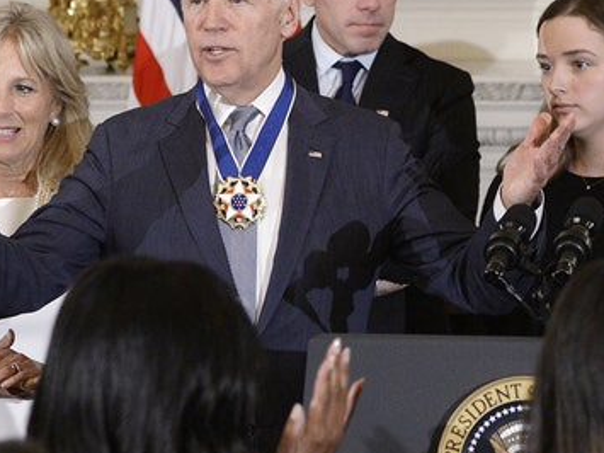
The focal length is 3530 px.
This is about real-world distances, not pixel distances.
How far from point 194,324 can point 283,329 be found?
7.83 feet

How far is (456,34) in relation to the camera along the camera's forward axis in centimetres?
1248

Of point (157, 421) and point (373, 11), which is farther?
point (373, 11)

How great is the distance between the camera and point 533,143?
6810 mm

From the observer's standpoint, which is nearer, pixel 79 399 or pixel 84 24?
pixel 79 399

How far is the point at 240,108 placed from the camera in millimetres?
7189

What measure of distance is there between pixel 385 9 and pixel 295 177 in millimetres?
2449

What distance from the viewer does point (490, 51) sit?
1244 cm

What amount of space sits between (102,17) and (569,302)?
7989 millimetres

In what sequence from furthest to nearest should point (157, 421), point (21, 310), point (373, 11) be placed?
1. point (373, 11)
2. point (21, 310)
3. point (157, 421)

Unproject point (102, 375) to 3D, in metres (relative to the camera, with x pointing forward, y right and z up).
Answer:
(4.42, -0.25, -0.19)

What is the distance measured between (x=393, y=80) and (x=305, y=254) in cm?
243

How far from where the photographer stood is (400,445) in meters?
5.69

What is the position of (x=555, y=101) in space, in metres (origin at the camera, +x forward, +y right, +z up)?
(8.19, 0.59, 0.29)

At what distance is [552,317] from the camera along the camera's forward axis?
4.46 metres

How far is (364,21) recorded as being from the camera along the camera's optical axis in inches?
365

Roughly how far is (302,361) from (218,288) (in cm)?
227

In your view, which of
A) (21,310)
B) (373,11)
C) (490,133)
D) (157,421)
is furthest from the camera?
(490,133)

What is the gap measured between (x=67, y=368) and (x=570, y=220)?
1.65 m

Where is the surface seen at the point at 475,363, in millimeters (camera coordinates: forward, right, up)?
(5682, 279, -220)

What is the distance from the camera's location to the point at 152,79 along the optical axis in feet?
37.9

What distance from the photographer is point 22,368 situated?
733 cm

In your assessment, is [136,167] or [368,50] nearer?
[136,167]
